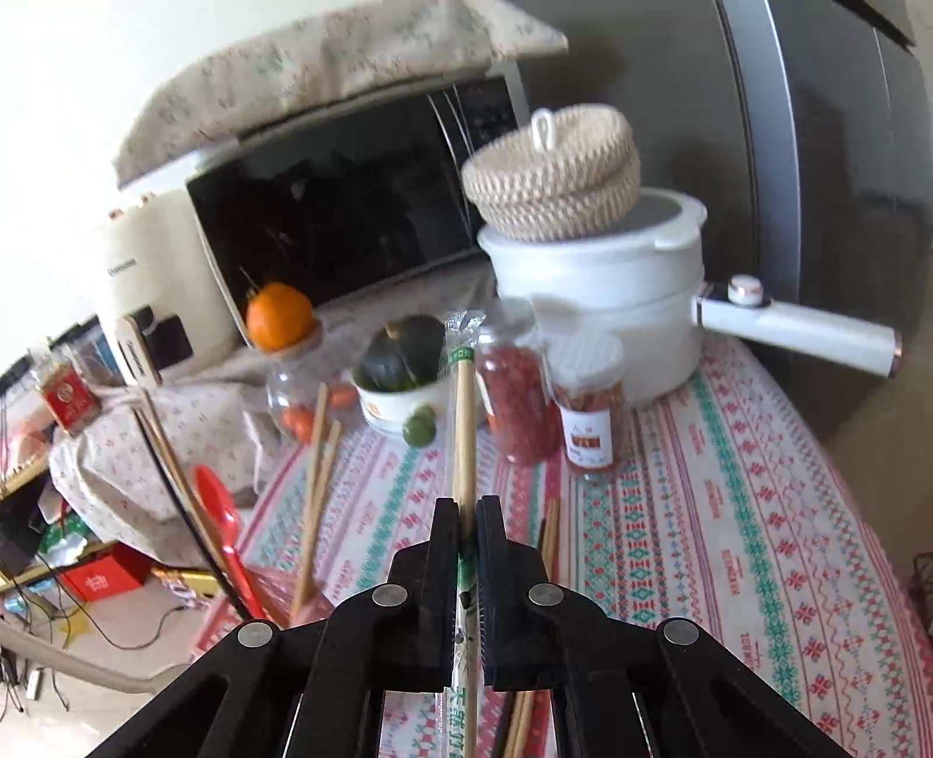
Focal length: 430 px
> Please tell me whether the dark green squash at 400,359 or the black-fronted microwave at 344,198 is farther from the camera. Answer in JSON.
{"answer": "black-fronted microwave"}
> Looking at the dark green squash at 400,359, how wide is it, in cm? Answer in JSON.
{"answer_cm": 8.4}
